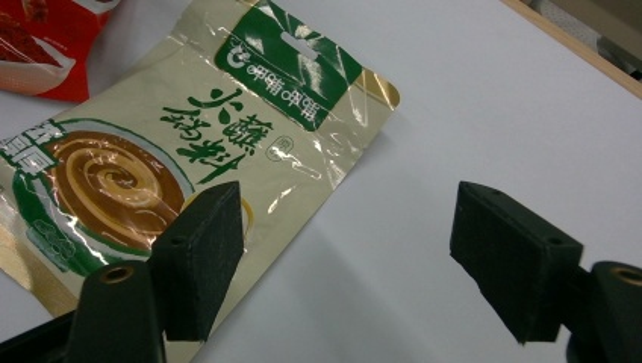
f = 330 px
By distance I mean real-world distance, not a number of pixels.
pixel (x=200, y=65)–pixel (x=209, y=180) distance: 7.6 centimeters
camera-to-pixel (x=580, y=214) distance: 19.7 centimeters
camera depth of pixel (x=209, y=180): 14.3 centimeters
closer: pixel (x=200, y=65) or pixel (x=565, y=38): pixel (x=200, y=65)
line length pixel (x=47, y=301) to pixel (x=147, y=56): 12.7 centimeters
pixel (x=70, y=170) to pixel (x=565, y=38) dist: 46.7 centimeters
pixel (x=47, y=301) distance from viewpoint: 11.4 centimeters
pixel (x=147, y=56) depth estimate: 17.8 centimeters
